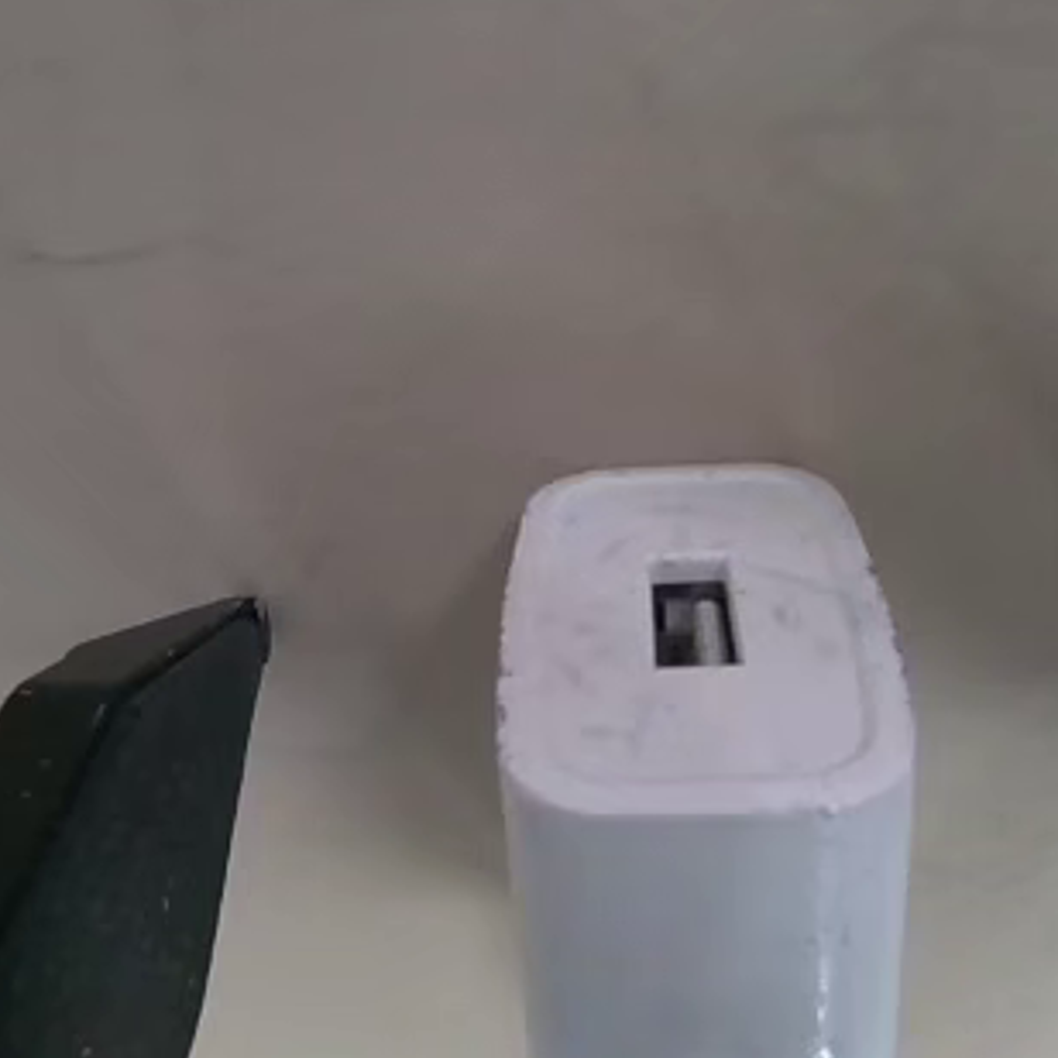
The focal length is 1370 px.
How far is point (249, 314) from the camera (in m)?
0.092
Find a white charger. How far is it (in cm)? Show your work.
Position in the image: (699, 987)
Endpoints: (516, 903), (905, 903)
Size in pixels = 905 − 516 = 389 px
Real size ≈ 2.3 cm
Depth = focal length × real size / size in pixels = 1370 × 2.3 / 389 = 8.1 cm
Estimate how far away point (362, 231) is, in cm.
8.9
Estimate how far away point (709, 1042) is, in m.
0.081
